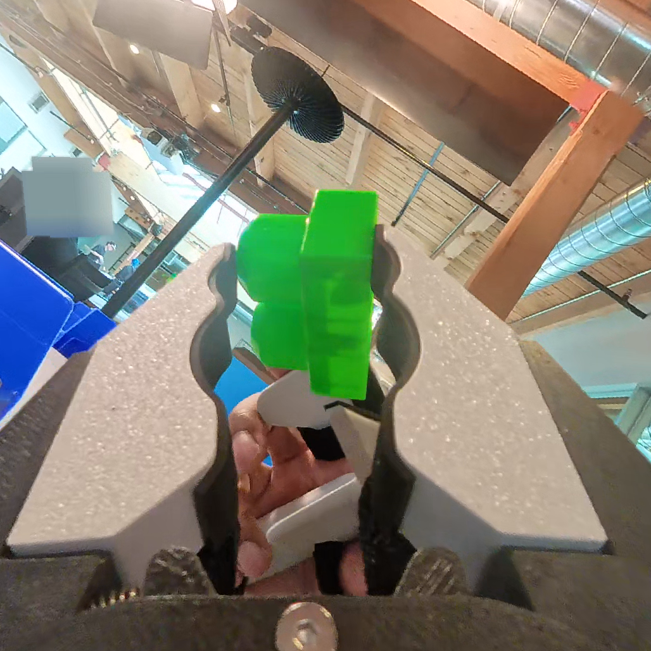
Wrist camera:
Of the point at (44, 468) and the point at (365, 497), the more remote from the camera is the point at (365, 497).
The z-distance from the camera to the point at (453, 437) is 8 centimetres.
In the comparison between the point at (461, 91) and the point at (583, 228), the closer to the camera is the point at (461, 91).
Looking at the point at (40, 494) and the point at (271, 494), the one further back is the point at (271, 494).
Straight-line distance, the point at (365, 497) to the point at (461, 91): 253 centimetres.
